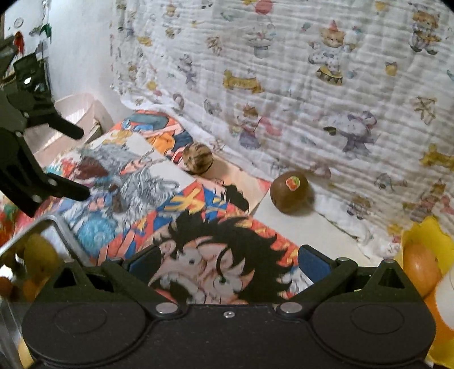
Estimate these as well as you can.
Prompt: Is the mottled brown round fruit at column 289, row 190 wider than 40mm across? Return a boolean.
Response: True

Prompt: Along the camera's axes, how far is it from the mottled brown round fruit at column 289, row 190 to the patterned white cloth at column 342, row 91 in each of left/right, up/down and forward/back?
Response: Right: 54mm, up: 121mm, back: 87mm.

